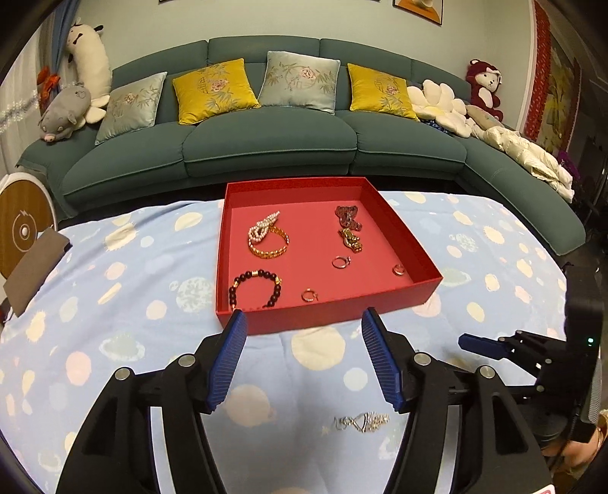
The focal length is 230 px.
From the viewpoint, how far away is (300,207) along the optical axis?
1.293 ft

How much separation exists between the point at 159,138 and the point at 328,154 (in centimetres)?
72.3

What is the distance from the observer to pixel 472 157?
955mm

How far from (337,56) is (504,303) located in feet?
5.16

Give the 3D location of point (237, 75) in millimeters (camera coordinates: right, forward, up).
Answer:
(-363, 951, 961)

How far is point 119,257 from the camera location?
28.6 cm

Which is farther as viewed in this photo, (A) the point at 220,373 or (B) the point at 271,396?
(B) the point at 271,396

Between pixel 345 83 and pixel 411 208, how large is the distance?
3.821 ft

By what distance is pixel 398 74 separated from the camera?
1.19m

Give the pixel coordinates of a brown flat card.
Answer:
[34,262]

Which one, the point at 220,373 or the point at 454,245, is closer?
the point at 220,373

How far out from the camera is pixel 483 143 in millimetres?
1077

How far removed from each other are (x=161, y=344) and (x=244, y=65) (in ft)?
4.78

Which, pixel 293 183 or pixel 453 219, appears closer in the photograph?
pixel 293 183

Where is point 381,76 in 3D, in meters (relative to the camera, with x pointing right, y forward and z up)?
(0.463, 1.068, 1.084)

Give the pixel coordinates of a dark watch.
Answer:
(348,216)

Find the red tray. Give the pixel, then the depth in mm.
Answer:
(323, 312), 219 mm

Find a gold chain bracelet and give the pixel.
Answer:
(268,237)

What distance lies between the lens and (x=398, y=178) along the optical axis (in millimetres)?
1140

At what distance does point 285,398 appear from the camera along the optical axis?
18.6cm

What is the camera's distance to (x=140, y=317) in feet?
0.74

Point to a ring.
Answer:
[341,262]

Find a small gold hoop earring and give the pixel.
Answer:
[310, 295]
